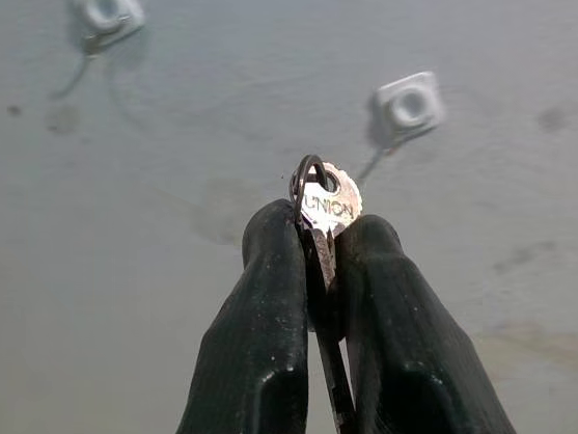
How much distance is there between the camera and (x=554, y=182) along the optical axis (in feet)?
1.074

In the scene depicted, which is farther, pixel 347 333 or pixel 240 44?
pixel 240 44

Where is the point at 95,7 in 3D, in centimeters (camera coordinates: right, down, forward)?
(-14.3, -15.5, 30.6)

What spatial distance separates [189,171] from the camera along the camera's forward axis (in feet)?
1.084

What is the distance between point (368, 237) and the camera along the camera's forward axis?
0.081m

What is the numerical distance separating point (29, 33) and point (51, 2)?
0.095 ft

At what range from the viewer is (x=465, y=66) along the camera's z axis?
0.311 metres

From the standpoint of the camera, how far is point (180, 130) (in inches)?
12.77

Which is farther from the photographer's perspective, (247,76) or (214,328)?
(247,76)

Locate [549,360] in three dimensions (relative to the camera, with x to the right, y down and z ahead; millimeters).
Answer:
(227, 126, 361)

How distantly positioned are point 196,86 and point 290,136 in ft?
0.265

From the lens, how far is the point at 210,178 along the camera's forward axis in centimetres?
33.1

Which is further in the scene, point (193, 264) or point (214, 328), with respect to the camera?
point (193, 264)

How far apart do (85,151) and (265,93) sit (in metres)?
0.150

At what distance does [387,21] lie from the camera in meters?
0.305

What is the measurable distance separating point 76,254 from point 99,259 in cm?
2.0

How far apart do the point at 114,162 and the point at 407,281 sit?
311 millimetres

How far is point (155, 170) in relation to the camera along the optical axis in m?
0.331

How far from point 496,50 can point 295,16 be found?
0.151 m

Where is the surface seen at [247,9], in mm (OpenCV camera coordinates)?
(-31, -152, 306)

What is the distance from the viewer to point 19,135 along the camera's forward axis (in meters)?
0.326
